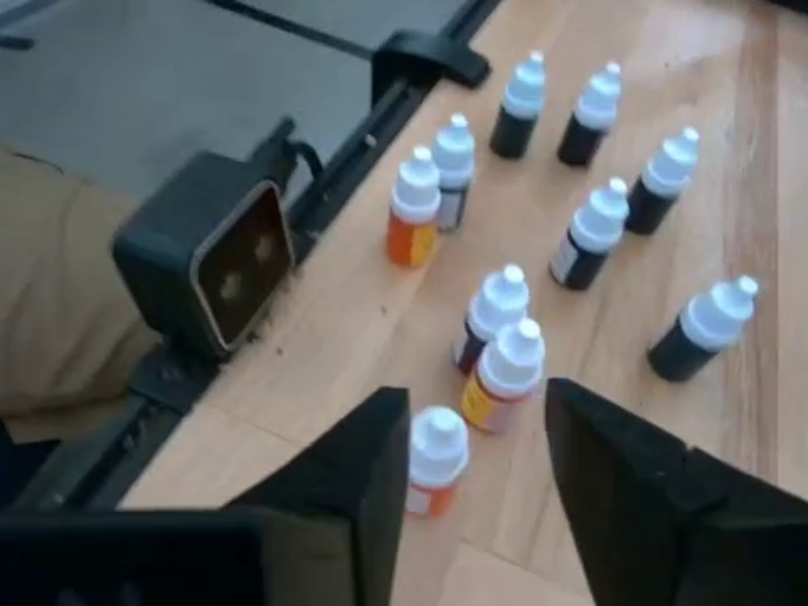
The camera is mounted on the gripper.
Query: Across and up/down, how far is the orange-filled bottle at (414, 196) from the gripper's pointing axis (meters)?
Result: 0.015 m left and 0.024 m up
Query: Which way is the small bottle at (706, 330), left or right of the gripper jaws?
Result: Right
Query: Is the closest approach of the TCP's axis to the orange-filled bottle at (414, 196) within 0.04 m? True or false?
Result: True
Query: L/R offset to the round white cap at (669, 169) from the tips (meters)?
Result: 0.085 m right
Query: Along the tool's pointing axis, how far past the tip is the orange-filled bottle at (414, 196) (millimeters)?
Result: 95 mm
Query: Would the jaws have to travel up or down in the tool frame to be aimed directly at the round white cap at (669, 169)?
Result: Up
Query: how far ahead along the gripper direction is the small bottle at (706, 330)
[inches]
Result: 2.7 in
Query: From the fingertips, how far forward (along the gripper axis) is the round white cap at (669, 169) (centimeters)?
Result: 12.9 cm
